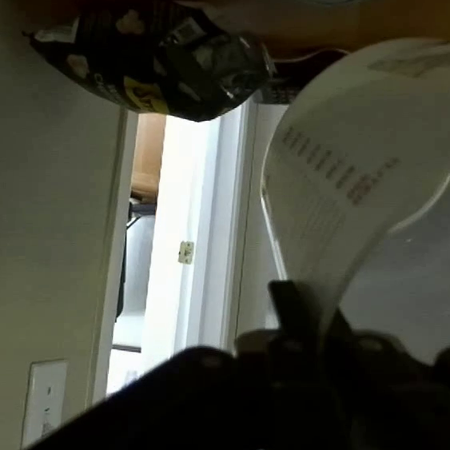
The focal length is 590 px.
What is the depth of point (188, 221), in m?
1.498
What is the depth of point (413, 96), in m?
0.147
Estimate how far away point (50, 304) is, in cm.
51.4
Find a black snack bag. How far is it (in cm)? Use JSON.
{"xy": [144, 50], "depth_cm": 40.3}
